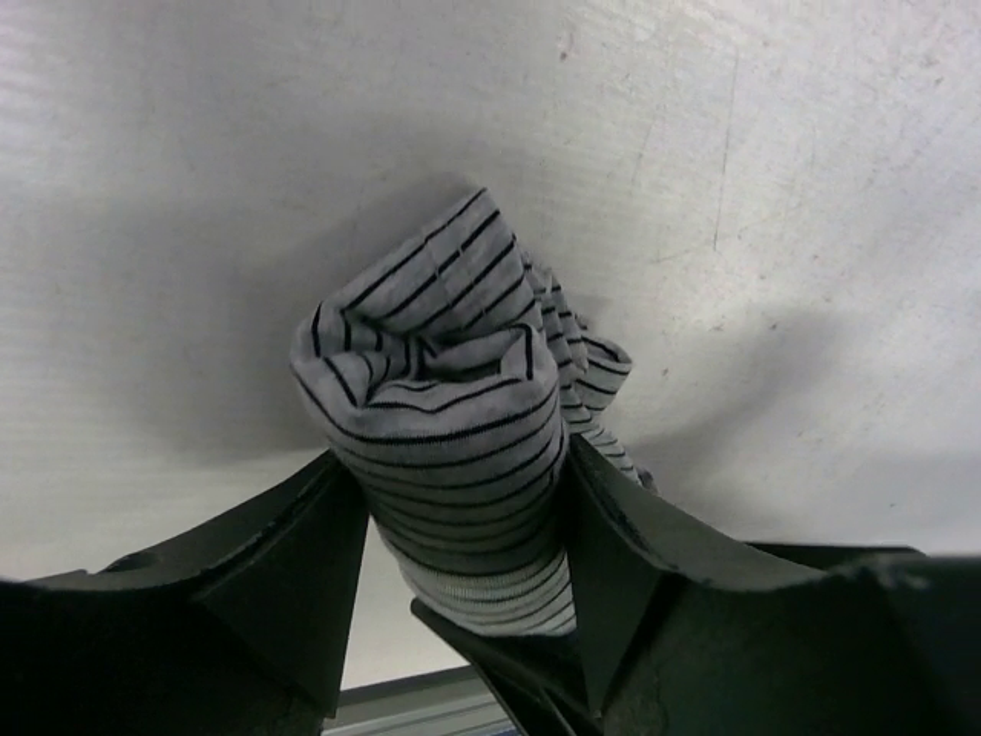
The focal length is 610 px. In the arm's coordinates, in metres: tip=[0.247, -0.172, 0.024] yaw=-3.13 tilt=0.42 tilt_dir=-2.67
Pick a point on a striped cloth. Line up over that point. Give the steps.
Striped cloth: pixel (448, 371)
Spot straight below the gripper: (448, 405)
Offset right in the image ~ -0.007 m
Offset up in the image ~ 0.033 m
Image right, in the arm's axes = (cos(yaw), sin(yaw)) = (cos(-3.13), sin(-3.13)) = (-1.000, -0.012)
Image up, in the arm's axes = (-sin(yaw), cos(yaw)) = (0.012, -1.000)
Move = offset right * image right + offset up * image up = -0.007 * (-1.000, -0.012) + 0.033 * (0.012, -1.000) = (0.007, -0.033) m
New position = tip + move = (0.247, -0.172) + (0.007, -0.033) = (0.254, -0.205) m
Distance to move = sqrt(0.007**2 + (-0.033)**2) = 0.034 m
Lined up to begin with (within 0.02 m)? 0.034 >= 0.02, so no
